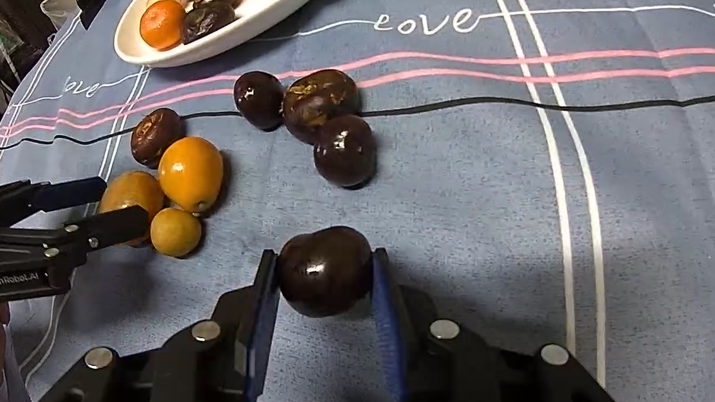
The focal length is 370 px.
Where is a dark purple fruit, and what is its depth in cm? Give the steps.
Pixel: (326, 271)
Opposite edges: (325, 228), (325, 316)
Apparent size = 316 - 228 = 88 px
Physical size: about 2.9 cm
Depth = focal length * physical size / apparent size = 370 * 2.9 / 88 = 12.2 cm
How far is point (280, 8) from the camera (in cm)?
23.0
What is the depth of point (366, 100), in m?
0.197
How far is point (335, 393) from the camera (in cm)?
12.6
